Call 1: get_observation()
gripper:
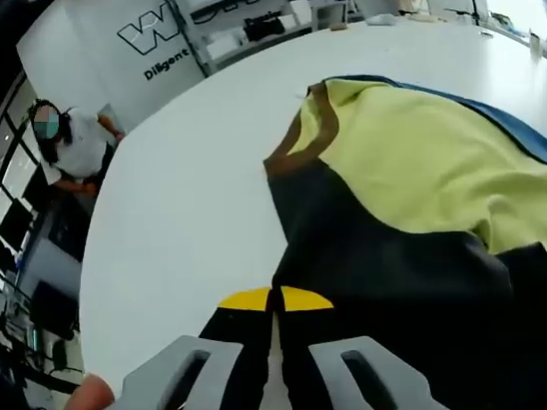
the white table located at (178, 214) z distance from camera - 22 centimetres
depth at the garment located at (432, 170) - 11 centimetres
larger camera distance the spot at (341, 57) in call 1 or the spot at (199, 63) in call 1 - the spot at (199, 63) in call 1
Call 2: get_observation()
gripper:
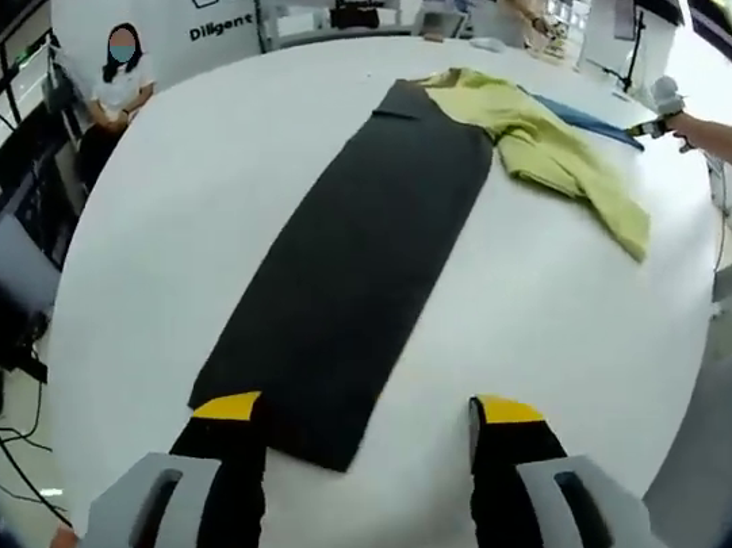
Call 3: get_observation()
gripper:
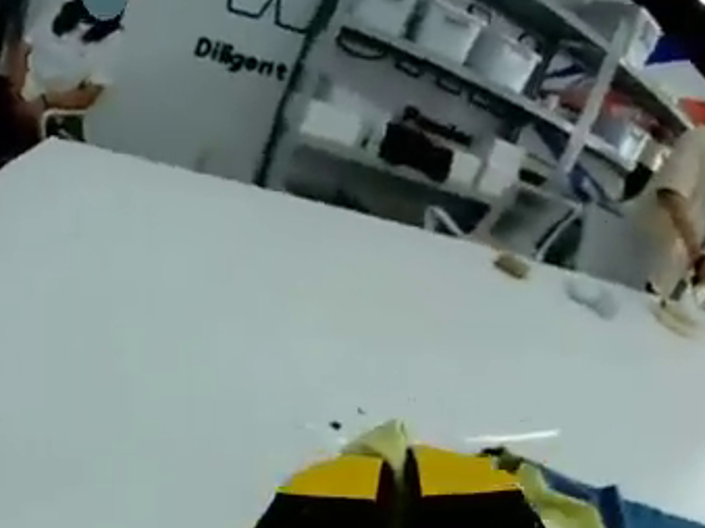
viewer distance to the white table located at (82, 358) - 31 centimetres
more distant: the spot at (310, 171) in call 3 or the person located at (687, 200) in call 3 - the spot at (310, 171) in call 3
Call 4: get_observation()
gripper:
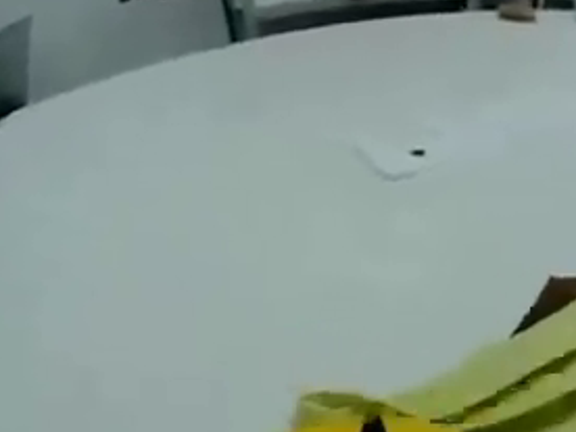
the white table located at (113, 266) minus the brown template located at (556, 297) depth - 8 centimetres
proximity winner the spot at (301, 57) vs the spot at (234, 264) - the spot at (234, 264)
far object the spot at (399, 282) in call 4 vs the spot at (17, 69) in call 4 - the spot at (17, 69) in call 4
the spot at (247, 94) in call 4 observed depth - 46 centimetres
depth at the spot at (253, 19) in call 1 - 175 centimetres
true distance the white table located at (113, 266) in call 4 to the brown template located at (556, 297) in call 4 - 22 centimetres
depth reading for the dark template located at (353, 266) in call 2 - 17 centimetres
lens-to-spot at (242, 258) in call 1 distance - 16 centimetres
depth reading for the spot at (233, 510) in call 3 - 25 centimetres
